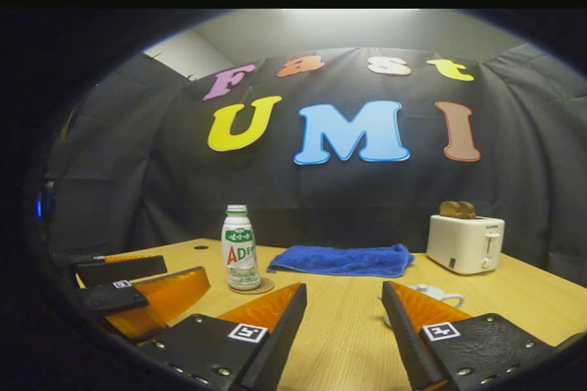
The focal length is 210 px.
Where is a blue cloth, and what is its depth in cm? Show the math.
Pixel: (314, 259)
Edges: (272, 260), (413, 260)
Size in pixels = 413 − 272 = 141 px
Physical size ≈ 34.5 cm
Depth = focal length × physical size ÷ size in pixels = 210 × 34.5 ÷ 141 = 51.4 cm
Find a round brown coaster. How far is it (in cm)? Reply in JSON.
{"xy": [266, 285], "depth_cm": 38.8}
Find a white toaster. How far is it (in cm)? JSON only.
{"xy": [463, 239], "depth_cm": 38.9}
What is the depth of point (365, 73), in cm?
60.1
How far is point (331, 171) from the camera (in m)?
0.626
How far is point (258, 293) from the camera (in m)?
0.350
